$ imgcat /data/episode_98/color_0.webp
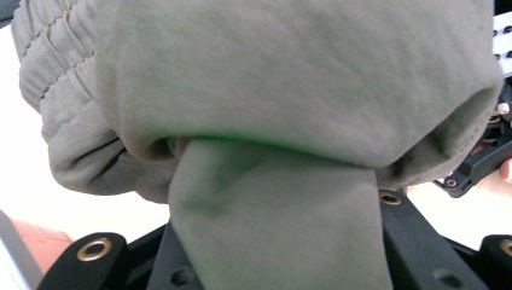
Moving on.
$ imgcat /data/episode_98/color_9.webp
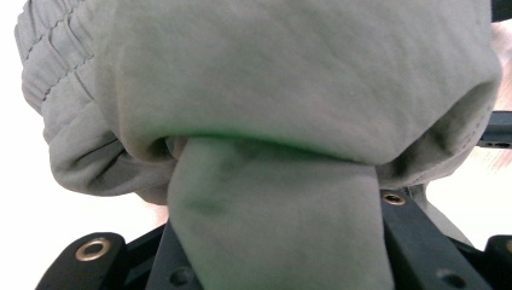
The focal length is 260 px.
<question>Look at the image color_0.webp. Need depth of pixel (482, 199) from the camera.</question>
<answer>About 24.9 cm.</answer>
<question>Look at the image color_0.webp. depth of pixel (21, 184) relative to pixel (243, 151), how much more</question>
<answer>Something like 16.8 cm.</answer>
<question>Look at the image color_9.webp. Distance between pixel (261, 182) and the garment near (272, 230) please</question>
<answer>Roughly 1.1 cm in a straight line.</answer>
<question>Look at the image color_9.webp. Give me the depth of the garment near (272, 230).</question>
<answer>Its depth is about 6.0 cm.</answer>
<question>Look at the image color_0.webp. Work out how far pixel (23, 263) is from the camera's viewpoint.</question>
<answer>Approximately 13.7 cm.</answer>
